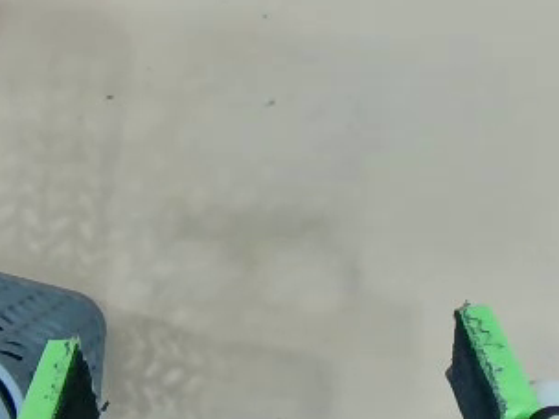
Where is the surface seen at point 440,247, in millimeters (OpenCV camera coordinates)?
(82, 20, 333)

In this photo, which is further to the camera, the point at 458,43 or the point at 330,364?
the point at 330,364

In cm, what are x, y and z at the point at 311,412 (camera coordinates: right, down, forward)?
(1.7, 10.9, 34.7)

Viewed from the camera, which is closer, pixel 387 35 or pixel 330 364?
pixel 387 35

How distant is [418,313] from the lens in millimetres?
338

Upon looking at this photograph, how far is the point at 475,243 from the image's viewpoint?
0.333 meters

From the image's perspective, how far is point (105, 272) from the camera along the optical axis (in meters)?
0.341

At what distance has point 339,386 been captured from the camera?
34.5cm

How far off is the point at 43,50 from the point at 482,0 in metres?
0.230

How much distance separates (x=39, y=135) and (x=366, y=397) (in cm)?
22.1

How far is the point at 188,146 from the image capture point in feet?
1.085

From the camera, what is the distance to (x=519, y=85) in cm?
32.2

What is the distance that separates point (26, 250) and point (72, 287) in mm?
32

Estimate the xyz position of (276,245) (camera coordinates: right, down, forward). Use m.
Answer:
(-0.001, 0.018, 0.336)

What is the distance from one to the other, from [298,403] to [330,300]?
2.35 inches

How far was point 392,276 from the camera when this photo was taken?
336 mm

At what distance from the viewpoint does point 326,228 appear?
0.334 metres

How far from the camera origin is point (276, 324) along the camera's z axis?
341 mm

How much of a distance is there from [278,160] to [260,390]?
0.122 metres

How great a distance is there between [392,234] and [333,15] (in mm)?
114
